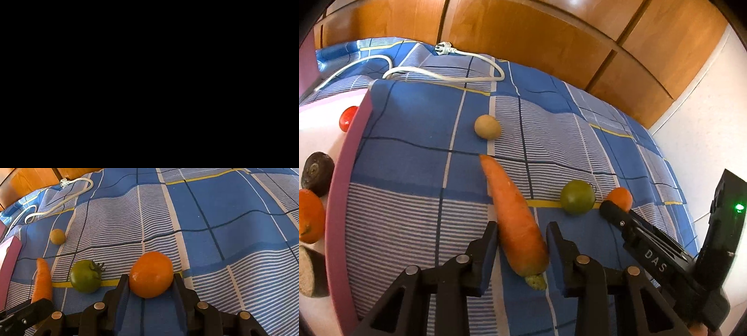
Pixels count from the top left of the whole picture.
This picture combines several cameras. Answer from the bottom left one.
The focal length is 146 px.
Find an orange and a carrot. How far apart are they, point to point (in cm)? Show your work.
Orange: at (151, 274), depth: about 10.3 cm
Carrot: at (42, 282), depth: about 12.4 cm
Gap across the image: about 12.4 cm
Depth gap = 12.4 - 10.3 = 2.1 cm
Distance = sqrt(gap across the image^2 + depth gap^2) = sqrt(12.4^2 + 2.1^2) = 12.6 cm
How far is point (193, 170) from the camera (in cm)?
23.4
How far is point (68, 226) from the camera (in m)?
0.213
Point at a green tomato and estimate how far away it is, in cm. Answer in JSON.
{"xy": [85, 279], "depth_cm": 11.8}
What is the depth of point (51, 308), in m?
0.107
